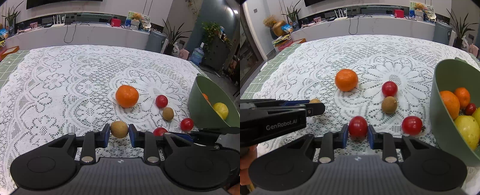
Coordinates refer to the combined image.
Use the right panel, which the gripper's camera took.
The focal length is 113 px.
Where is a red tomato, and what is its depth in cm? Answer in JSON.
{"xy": [358, 126], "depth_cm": 13.9}
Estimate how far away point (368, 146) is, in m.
0.16
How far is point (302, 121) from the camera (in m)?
0.10
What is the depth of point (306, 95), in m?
0.24
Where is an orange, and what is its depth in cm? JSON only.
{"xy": [346, 80], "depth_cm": 20.6}
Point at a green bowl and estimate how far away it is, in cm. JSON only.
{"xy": [439, 104], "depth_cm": 10.2}
